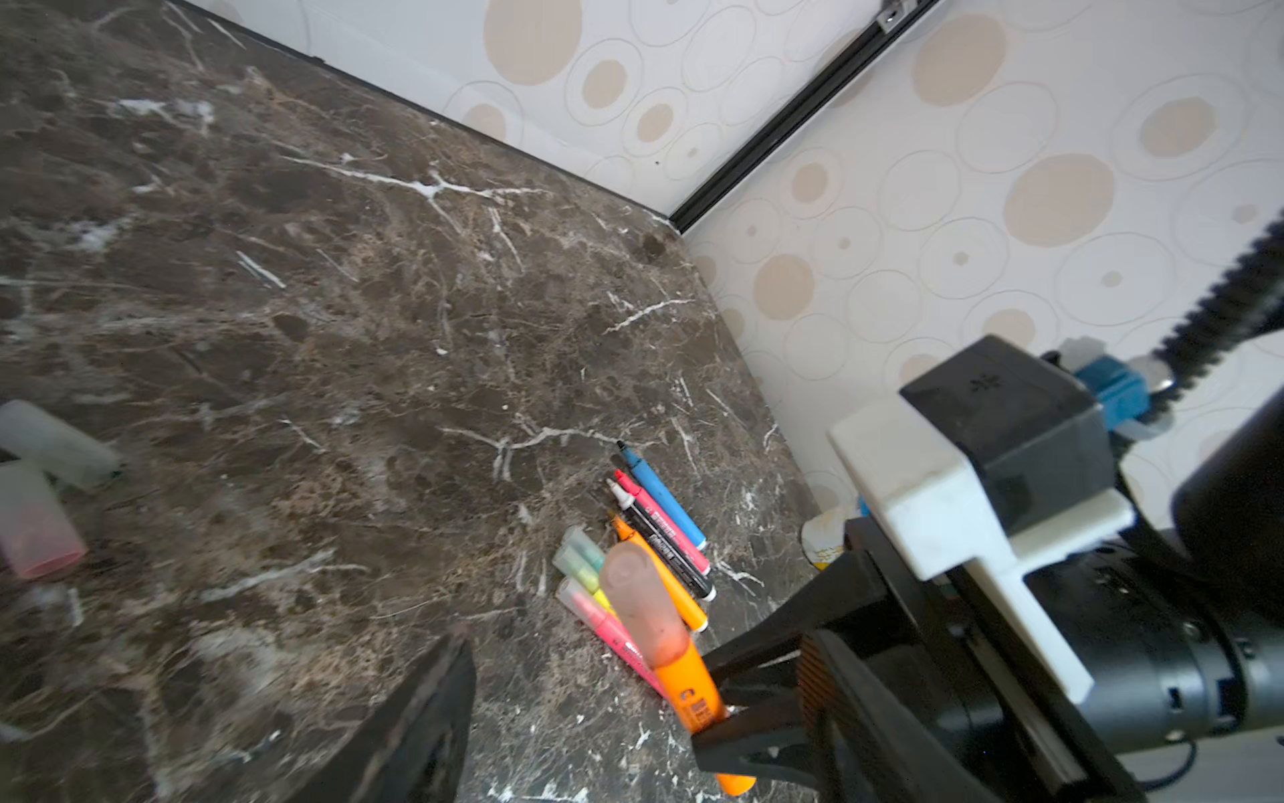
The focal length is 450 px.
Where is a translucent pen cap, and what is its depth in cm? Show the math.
Pixel: (630, 578)
Endpoints: (613, 547), (672, 662)
Span in pixels = sqrt((672 - 613)**2 + (662 - 547)**2) = 129 px
Actual span ~ 3.7 cm
Depth = focal length * actual span / span in pixels = 450 * 3.7 / 129 = 12.9 cm
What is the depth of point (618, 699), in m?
0.295
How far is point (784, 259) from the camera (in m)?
0.771
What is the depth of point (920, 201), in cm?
65.4
